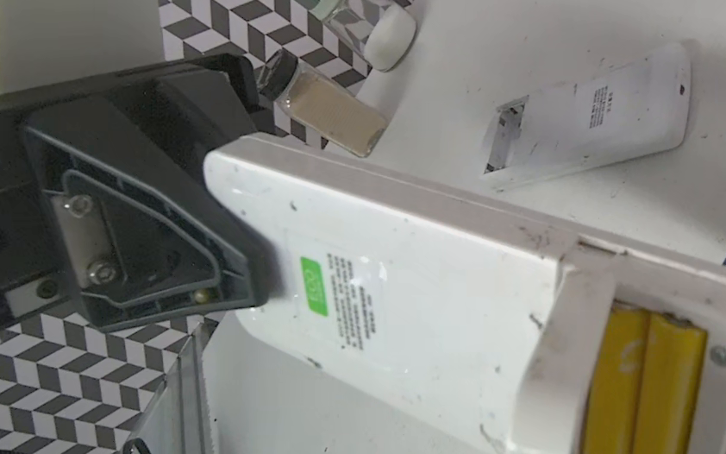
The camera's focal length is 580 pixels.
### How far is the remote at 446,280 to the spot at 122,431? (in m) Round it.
0.79 m

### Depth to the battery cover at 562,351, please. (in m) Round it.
0.08 m

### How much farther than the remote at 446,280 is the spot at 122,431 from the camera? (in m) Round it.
0.70 m

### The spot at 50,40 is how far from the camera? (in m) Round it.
0.19 m

